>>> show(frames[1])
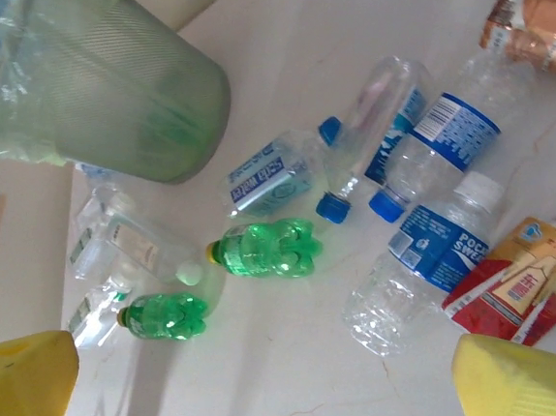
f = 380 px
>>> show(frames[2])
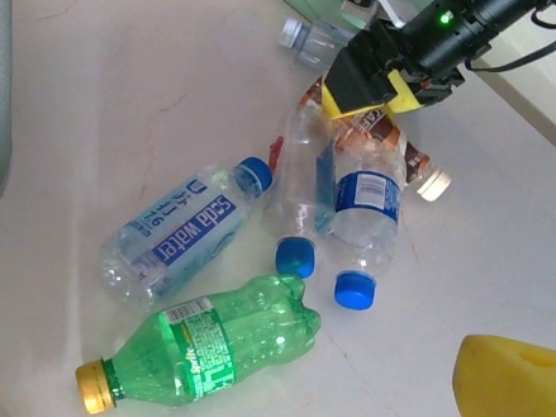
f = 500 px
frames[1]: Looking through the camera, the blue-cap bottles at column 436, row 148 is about 30.1 centimeters away.
